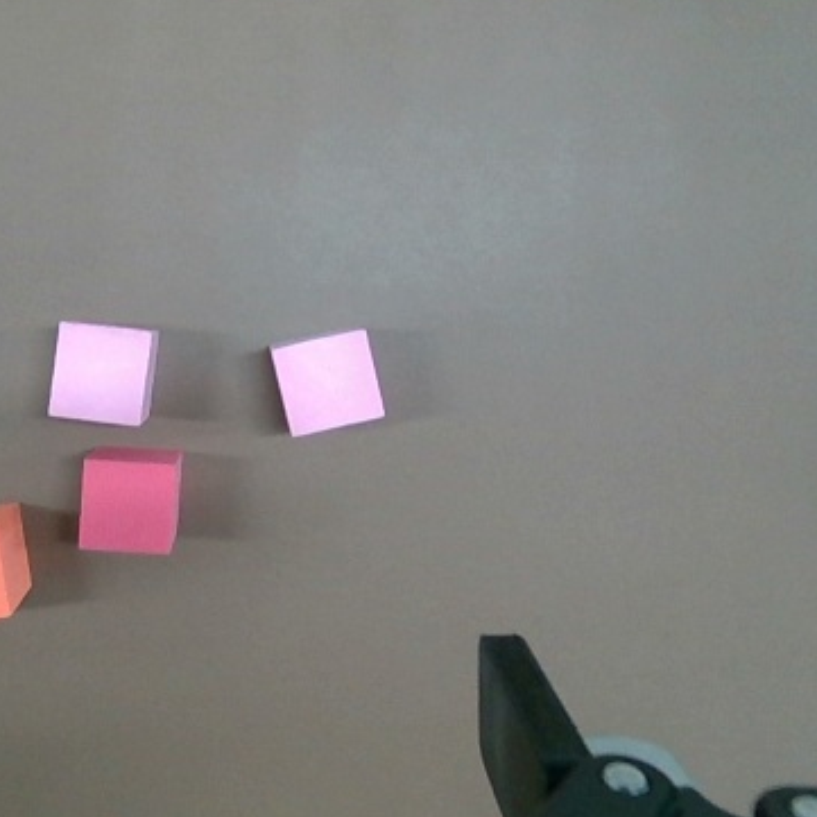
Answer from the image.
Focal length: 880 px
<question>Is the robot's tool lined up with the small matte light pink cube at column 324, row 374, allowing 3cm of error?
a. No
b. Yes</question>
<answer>a</answer>
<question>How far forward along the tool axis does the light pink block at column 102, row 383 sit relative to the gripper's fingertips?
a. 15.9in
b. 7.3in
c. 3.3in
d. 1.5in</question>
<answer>a</answer>
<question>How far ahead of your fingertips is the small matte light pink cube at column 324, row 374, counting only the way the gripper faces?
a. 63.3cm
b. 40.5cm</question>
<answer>b</answer>
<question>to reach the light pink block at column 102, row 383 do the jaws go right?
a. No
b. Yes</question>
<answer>a</answer>
